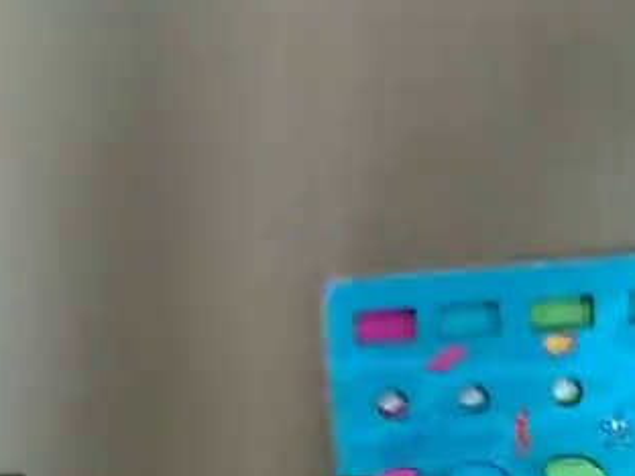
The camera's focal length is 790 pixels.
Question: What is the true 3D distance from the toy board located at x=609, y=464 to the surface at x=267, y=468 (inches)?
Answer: About 5.5 inches.

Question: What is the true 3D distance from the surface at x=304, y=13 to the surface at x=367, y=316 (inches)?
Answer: About 5.1 inches.

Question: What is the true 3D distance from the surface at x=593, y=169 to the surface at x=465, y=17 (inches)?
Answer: About 3.2 inches.

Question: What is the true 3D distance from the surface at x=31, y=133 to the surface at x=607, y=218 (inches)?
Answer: About 9.6 inches.

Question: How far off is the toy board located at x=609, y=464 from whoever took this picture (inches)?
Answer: About 13.3 inches.

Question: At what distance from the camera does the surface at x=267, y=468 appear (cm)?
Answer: About 33.7 centimetres.

